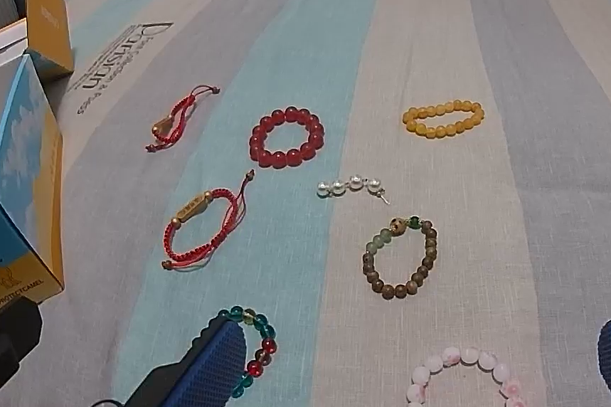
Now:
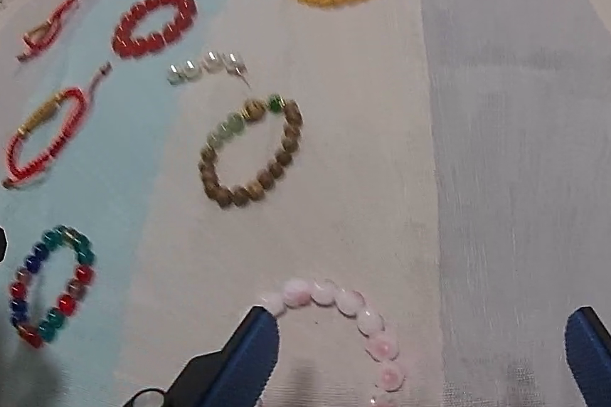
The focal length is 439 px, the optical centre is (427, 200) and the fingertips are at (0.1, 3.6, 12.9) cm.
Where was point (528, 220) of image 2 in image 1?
[594, 304]
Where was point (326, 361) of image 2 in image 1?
[472, 399]
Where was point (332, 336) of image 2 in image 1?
[475, 384]
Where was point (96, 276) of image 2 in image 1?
[277, 346]
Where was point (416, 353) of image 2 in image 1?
[530, 392]
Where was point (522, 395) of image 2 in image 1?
out of view
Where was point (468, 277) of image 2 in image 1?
[558, 343]
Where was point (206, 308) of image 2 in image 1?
[383, 369]
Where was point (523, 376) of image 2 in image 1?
[597, 406]
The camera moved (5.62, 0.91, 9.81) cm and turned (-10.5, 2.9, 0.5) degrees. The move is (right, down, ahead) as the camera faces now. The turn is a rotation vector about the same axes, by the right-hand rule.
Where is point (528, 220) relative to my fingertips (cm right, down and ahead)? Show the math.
Match in image 1: (594, 304)
Lens distortion: too large to triangulate
Estimated depth ≈ 21.0 cm
Right of the camera ≈ 5.0 cm
Down from the camera ≈ 1.0 cm
From the fingertips = (right, down, depth) - fingertips = (5.0, 1.0, 21.0) - (0.1, 3.6, 12.9) = (4.9, -2.6, 8.1) cm
Is that point where the fingertips would close? no
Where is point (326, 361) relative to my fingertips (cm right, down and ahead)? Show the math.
Match in image 1: (472, 399)
Lens distortion: too large to triangulate
Estimated depth ≈ 16.6 cm
Right of the camera ≈ -4.1 cm
Down from the camera ≈ 6.5 cm
From the fingertips = (right, down, depth) - fingertips = (-4.1, 6.5, 16.6) - (0.1, 3.6, 12.9) = (-4.2, 2.9, 3.7) cm
Is that point where the fingertips would close? no
